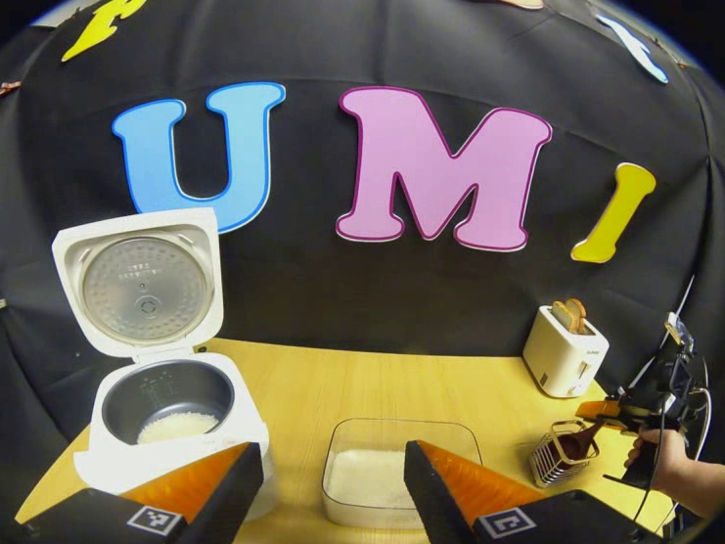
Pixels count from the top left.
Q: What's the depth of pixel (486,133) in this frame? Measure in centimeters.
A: Looks like 43.1cm.
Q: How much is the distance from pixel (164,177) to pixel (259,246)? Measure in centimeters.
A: It's about 23.4cm.
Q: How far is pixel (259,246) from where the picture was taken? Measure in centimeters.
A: Around 54.5cm.
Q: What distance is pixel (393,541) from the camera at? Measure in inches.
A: 10.1in.
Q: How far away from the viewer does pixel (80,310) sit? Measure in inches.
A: Looks like 12.2in.
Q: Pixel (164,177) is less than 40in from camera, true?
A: Yes.
